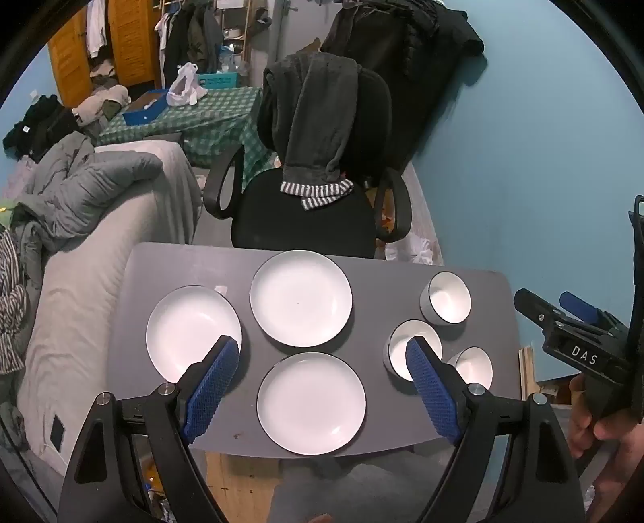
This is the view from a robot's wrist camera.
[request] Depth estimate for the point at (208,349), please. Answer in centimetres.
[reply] About 36.7 centimetres.
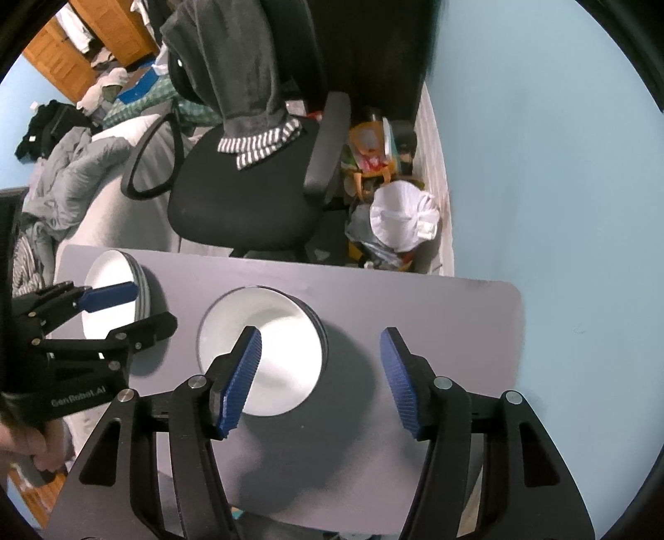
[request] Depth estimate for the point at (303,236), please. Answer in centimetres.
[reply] About 57.0 centimetres.
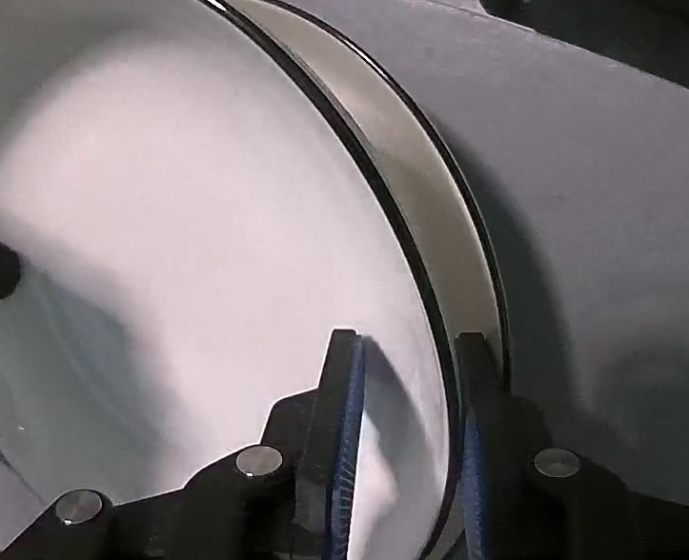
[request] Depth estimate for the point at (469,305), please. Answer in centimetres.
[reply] About 11.5 centimetres.
